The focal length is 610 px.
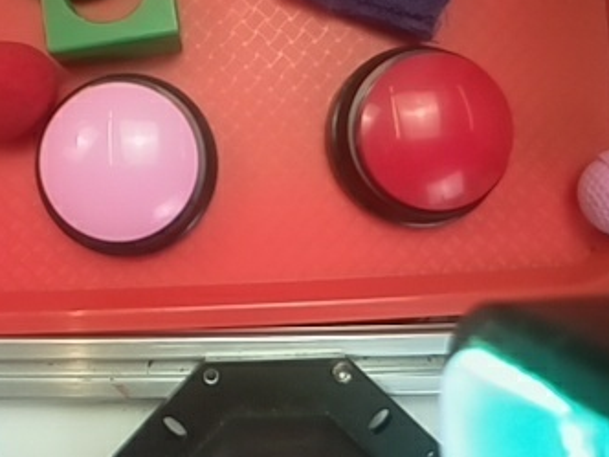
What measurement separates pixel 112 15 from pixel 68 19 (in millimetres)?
26

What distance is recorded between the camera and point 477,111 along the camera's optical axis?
0.284 metres

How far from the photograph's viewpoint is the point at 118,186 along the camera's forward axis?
0.263 m

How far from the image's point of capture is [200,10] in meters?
0.292

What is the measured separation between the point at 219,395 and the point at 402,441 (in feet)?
0.283

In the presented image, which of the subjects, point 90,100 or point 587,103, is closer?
point 90,100

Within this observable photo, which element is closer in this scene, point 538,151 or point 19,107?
point 19,107

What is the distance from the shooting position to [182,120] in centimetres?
26.9

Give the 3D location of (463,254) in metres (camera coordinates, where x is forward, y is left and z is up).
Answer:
(0.315, -0.079, -0.013)

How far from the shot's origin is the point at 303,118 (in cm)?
30.1

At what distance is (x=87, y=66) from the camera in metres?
0.280

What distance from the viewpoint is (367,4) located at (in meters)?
0.292

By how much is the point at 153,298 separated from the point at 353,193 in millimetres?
109

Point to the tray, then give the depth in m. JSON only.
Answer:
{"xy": [254, 289], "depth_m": 0.298}

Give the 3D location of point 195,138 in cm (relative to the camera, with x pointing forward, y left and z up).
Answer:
(27.1, 4.9, 4.1)

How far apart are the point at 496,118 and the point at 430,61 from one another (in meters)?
0.040

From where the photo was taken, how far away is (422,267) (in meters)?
0.312
